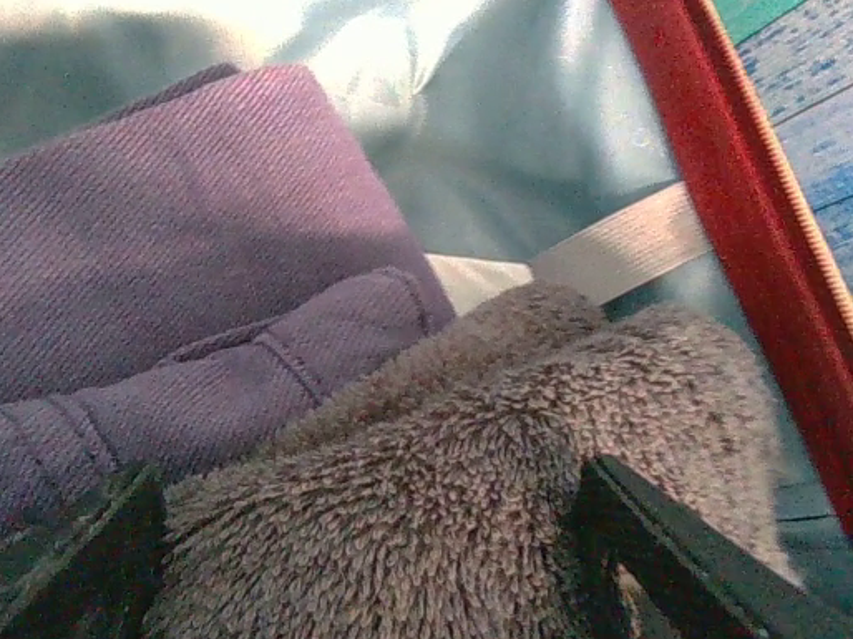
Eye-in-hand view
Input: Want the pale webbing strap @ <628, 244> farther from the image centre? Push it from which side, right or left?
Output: Left.
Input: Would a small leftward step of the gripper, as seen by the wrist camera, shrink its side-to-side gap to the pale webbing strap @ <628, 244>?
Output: No.
